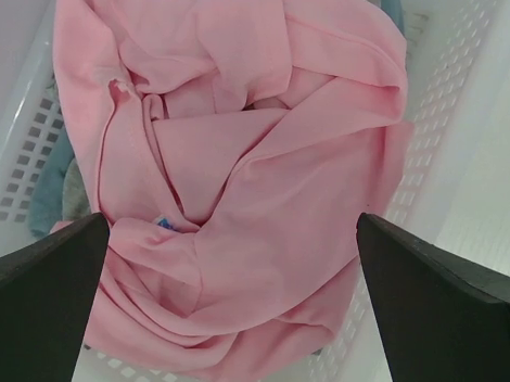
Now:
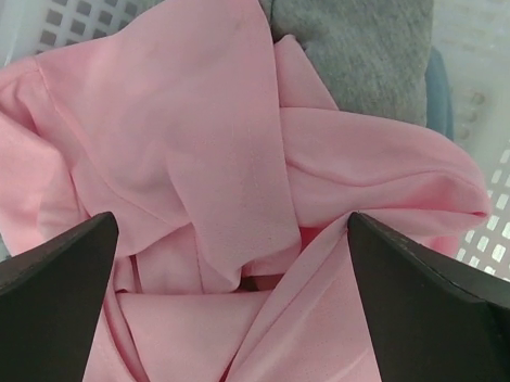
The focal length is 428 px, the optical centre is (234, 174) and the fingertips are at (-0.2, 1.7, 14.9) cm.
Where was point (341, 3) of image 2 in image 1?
out of view
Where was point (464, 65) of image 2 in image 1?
out of view
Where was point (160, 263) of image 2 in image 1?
[183, 99]
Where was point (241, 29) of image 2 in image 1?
out of view
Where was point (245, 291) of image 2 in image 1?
[249, 109]
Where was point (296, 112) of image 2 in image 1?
out of view
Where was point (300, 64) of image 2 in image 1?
out of view
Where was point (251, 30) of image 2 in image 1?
out of view
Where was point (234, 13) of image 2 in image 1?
out of view
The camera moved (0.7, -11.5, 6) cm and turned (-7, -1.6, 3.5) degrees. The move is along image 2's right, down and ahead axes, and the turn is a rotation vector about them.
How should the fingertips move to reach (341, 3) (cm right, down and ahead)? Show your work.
Same point in image 1: out of view, so can't triangulate
Depth by eye: about 17.1 cm
Right of the camera = (x - centre x) * depth / focal length = (341 - 234) * 17.1 / 428 = 4.3 cm
Down from the camera = (y - centre y) * depth / focal length = (3 - 174) * 17.1 / 428 = -6.8 cm
Offset = (right, down, depth) - fingertips = (4.3, -6.8, 17.1) - (-0.2, 1.7, 14.9) = (4.5, -8.5, 2.2) cm
Between the fingers? no
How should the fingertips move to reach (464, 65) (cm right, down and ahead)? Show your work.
Same point in image 1: out of view, so can't triangulate
Depth by eye: about 20.9 cm
Right of the camera: about 11.4 cm
Down from the camera: about -5.4 cm
Offset = (right, down, depth) - fingertips = (11.4, -5.4, 20.9) - (-0.2, 1.7, 14.9) = (11.6, -7.1, 6.0) cm
Between the fingers? no
